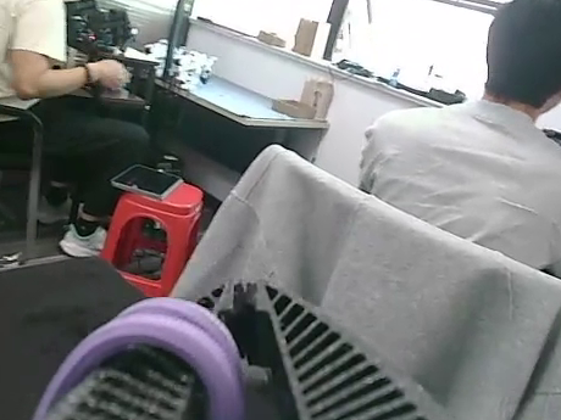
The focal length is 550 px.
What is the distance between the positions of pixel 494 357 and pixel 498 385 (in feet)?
0.100

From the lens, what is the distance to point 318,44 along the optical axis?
2559 mm

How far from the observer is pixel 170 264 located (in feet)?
6.701

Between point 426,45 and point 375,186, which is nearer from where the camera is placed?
point 375,186

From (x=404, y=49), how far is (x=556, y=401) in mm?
1875

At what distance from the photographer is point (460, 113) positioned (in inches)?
40.29

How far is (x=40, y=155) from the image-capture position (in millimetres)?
1817

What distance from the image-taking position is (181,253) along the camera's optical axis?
203.6 centimetres

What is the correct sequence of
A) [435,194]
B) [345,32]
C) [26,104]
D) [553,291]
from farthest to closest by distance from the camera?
[345,32], [26,104], [435,194], [553,291]

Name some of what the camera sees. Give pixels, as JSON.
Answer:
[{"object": "strap", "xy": [146, 340]}]

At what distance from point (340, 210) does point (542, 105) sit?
488mm

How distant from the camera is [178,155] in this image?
290.8 cm

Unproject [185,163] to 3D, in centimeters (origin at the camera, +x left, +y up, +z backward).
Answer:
(49.6, 24.4, -288.7)

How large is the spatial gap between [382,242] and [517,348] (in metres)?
0.197

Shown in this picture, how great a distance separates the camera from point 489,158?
92.2 centimetres

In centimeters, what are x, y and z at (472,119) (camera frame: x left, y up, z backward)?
(-35.0, 16.5, -100.0)

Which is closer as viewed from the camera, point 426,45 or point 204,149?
point 426,45

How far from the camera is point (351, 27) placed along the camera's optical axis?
7.923ft
